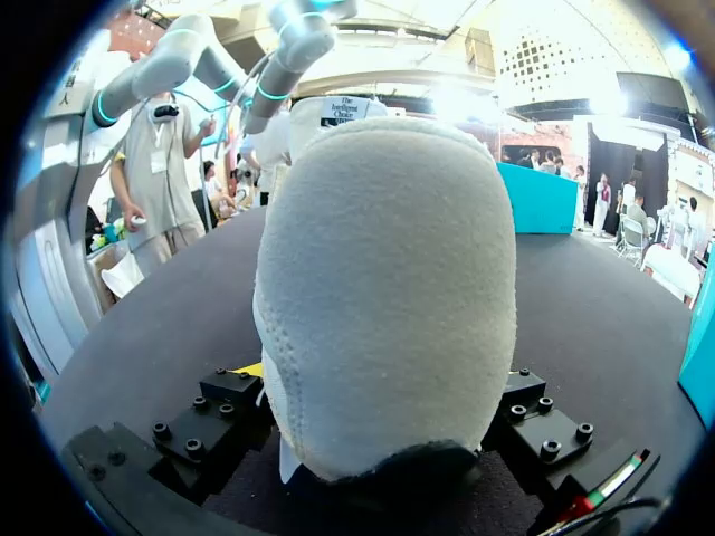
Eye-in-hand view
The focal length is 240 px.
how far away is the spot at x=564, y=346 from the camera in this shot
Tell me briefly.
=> I'd say 14 cm.
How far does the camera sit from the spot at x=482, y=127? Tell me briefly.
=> Somewhere near 452 cm.
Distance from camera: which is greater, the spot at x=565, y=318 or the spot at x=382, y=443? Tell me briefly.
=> The spot at x=565, y=318 lies farther out.
